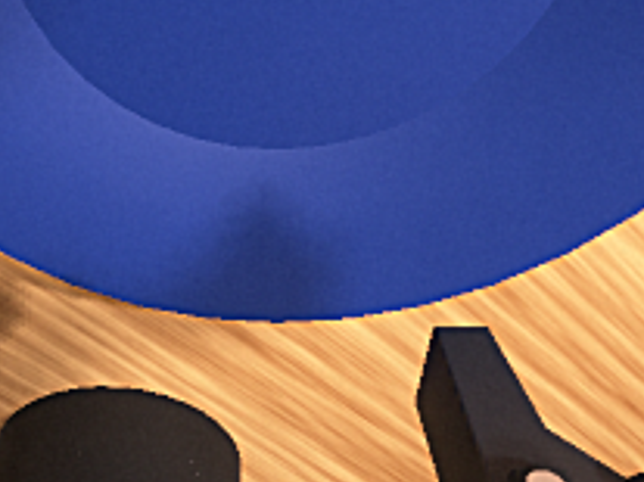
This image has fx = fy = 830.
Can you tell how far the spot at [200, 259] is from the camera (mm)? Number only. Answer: 205
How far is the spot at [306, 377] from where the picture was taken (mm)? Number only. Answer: 264
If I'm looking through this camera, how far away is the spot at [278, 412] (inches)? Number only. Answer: 10.8
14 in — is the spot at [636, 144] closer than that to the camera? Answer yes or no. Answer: Yes
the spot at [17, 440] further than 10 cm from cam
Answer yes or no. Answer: Yes
